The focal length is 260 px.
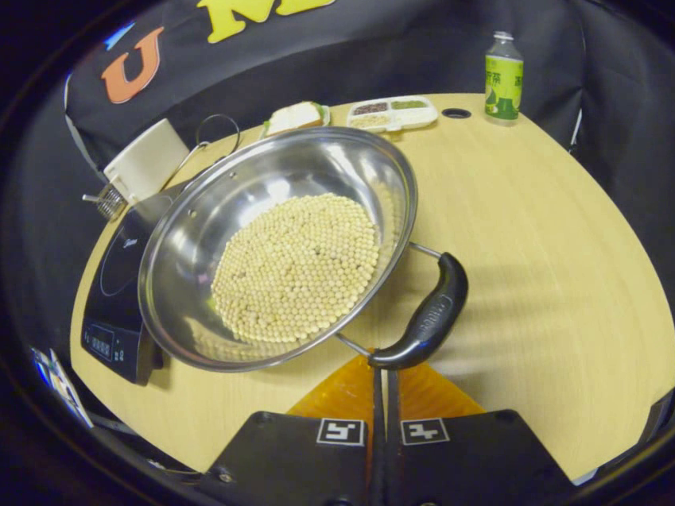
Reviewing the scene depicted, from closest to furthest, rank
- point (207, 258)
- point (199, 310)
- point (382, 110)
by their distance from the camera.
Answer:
1. point (199, 310)
2. point (207, 258)
3. point (382, 110)

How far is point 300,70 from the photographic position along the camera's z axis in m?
0.509

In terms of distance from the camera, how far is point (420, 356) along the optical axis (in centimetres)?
9.8

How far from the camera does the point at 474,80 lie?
1.574 ft

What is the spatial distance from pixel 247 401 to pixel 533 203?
0.359m

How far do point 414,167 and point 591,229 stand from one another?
23.1 cm

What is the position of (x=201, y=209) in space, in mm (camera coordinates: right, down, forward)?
(-173, -60, 284)

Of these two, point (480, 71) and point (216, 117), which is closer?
point (480, 71)

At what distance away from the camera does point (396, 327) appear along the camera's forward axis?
0.184 meters

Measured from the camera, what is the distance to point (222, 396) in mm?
188

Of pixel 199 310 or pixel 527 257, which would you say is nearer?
pixel 527 257

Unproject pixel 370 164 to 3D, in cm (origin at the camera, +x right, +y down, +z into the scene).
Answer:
(2.9, -9.6, 22.7)

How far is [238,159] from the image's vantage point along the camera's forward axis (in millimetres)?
284

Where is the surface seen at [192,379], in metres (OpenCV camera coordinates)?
(-0.162, 0.148, 0.207)

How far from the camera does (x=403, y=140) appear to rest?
0.344 m

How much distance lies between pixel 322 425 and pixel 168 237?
0.293 metres

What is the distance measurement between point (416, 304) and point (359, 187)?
13.9 cm

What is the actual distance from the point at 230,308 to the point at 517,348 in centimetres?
25.1

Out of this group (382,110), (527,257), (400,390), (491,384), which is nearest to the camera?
(400,390)

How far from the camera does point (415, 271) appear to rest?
8.17 inches

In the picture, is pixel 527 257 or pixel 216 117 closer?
pixel 527 257

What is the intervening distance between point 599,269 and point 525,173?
0.163 metres

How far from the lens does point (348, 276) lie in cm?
20.7
